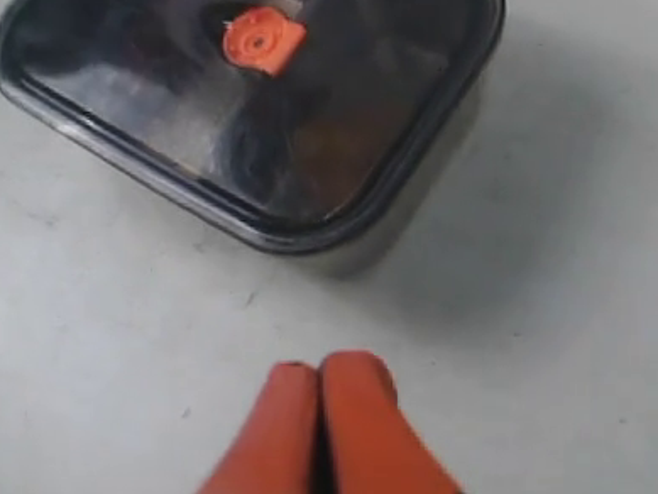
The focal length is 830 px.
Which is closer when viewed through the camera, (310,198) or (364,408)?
(364,408)

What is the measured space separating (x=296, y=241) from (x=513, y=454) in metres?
0.117

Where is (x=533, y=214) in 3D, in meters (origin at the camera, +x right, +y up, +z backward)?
(0.089, 0.014, -0.363)

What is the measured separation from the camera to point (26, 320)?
1.323 ft

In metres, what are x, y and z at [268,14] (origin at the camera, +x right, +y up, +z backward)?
(-0.026, 0.098, -0.345)

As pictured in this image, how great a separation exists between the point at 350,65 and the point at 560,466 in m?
0.172

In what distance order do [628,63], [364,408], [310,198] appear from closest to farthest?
[364,408]
[310,198]
[628,63]

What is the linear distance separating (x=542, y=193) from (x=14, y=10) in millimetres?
256

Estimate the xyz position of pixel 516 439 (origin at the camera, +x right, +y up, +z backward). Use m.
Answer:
(0.072, -0.073, -0.326)

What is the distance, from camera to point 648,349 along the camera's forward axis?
1.075ft

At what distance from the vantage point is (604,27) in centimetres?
39.2

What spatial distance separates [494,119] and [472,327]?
0.102 meters

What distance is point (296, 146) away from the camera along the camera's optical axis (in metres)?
0.318

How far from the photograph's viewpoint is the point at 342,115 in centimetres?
32.0

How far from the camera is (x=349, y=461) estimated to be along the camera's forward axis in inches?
3.52

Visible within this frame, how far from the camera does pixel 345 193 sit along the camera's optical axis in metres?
0.306

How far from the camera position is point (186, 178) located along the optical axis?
1.067 ft

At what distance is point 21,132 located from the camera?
1.483ft

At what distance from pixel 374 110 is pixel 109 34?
0.425 ft

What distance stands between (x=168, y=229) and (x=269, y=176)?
10.6 cm

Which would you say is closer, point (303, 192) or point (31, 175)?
point (303, 192)

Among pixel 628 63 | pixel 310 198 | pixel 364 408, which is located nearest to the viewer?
pixel 364 408
